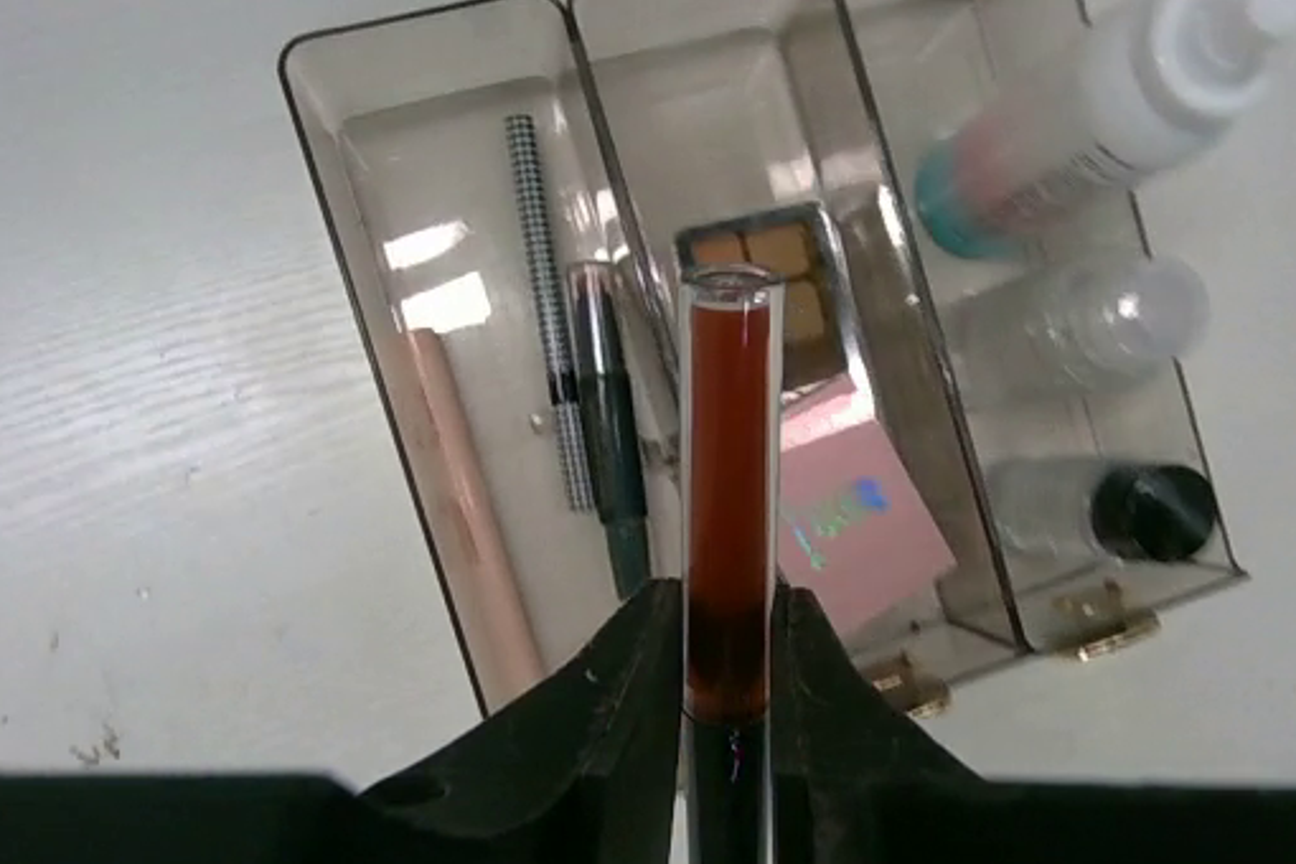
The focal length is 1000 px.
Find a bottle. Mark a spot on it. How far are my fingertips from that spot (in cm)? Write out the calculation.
Where the fingertips would meet: pixel (722, 604), depth ≈ 14.9 cm
Bottle: pixel (1152, 87), depth ≈ 23.1 cm
Forward = object depth − fingertip depth = 23.1 − 14.9 = 8.2 cm
Right of the fingertips ≈ 9.8 cm
Down from the fingertips ≈ -11.1 cm
Total distance = √(forward² + right² + down²) = √(8.2² + 9.8² + (-11.1)²) = 16.9 cm
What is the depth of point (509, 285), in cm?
33.0
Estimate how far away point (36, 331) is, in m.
0.30
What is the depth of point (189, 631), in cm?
31.2
